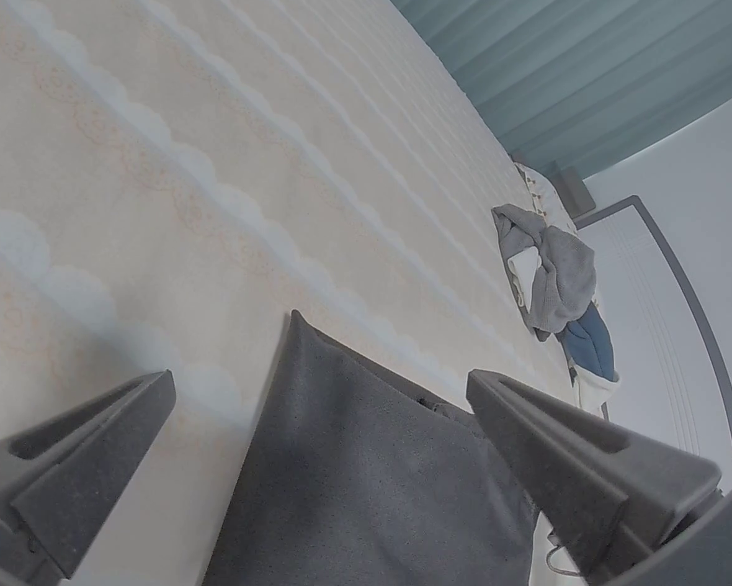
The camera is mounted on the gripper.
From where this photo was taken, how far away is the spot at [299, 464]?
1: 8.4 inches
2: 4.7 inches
2
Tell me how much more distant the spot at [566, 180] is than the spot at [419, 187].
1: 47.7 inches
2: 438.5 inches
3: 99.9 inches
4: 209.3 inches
1
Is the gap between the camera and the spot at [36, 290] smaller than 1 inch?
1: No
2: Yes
1
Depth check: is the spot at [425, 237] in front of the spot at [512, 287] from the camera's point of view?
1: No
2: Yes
2
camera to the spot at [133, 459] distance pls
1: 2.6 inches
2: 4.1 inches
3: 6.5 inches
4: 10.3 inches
1
